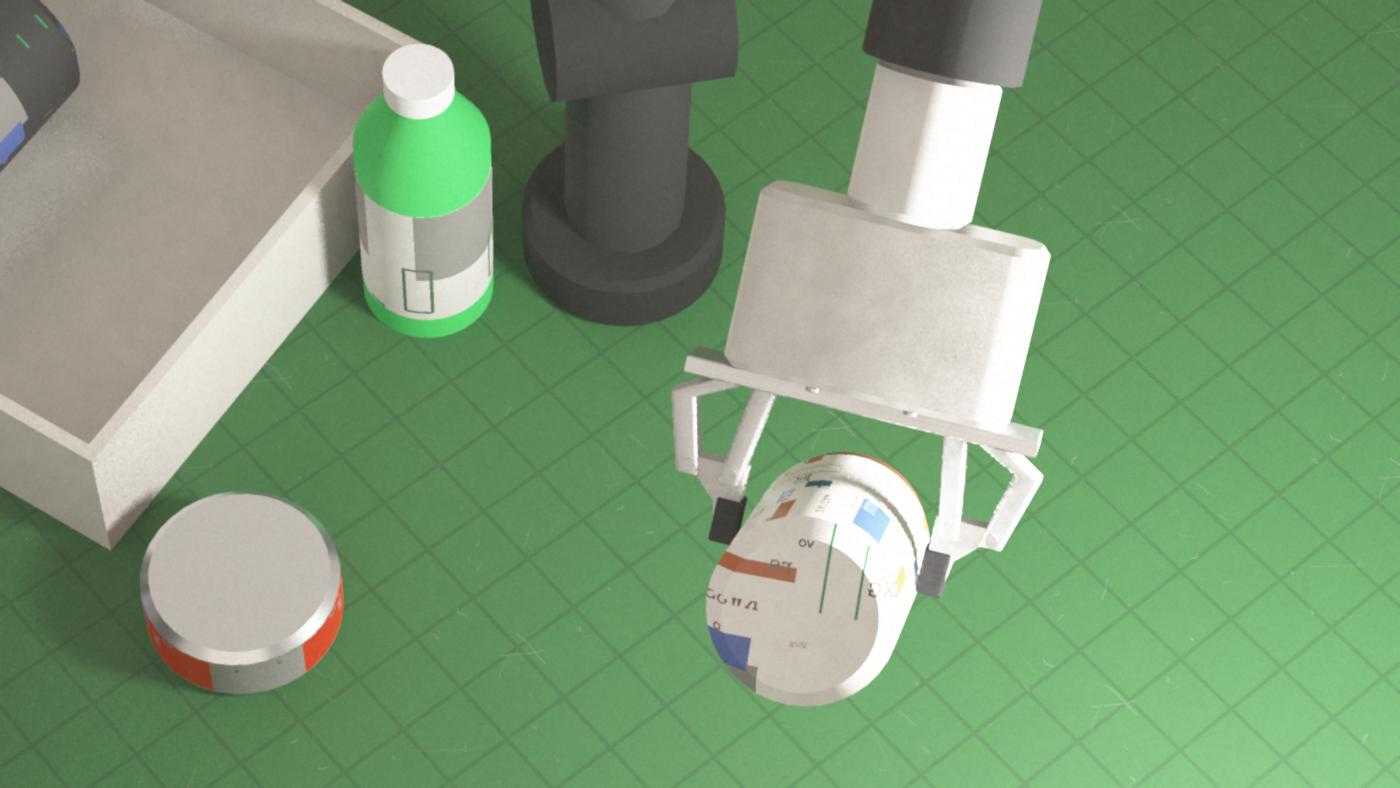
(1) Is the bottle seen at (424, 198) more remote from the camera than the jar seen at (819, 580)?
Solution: Yes
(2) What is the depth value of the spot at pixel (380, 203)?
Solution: About 1.48 m from the camera.
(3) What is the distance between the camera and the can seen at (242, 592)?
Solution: Close to 1.44 m.
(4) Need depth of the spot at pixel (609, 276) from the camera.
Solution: 1.54 m from the camera.
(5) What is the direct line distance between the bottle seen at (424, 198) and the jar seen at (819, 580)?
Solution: The distance is about 0.42 m.
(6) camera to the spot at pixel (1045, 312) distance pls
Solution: I'd say 1.58 m.
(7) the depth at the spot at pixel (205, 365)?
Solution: 1.49 m from the camera.
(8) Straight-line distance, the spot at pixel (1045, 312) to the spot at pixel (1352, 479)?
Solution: I get 0.16 m.
